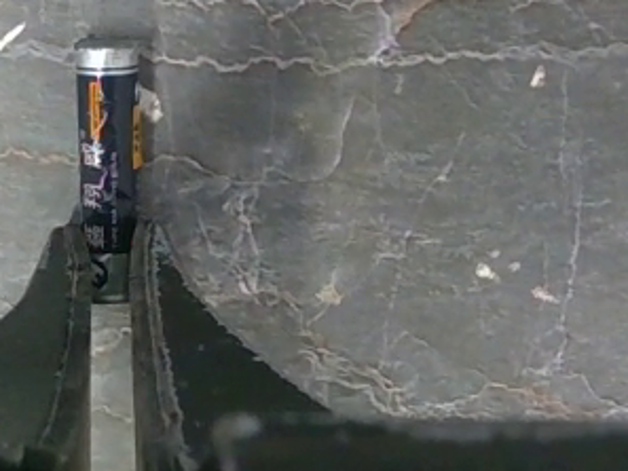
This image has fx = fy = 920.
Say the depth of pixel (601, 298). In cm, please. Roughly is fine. 17 cm.
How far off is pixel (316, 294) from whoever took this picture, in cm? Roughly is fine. 16 cm.
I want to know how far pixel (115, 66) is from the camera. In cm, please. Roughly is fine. 13 cm.
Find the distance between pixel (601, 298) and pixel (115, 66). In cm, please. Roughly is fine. 9 cm.
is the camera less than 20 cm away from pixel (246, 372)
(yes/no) Yes.
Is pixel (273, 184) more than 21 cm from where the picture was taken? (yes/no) No.
